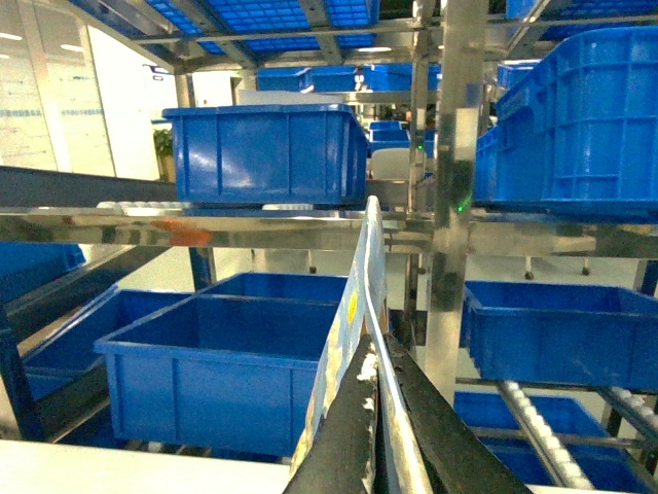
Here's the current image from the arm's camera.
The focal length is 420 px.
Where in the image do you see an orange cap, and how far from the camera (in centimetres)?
I'd need a view that shows the orange cap, and this one doesn't.

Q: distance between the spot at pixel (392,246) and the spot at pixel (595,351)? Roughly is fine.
From the spot at pixel (392,246) to the spot at pixel (595,351) it is 73 cm.

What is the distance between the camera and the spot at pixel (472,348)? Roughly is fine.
From where the picture was taken, the spot at pixel (472,348) is about 103 cm away.

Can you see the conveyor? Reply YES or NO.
YES.

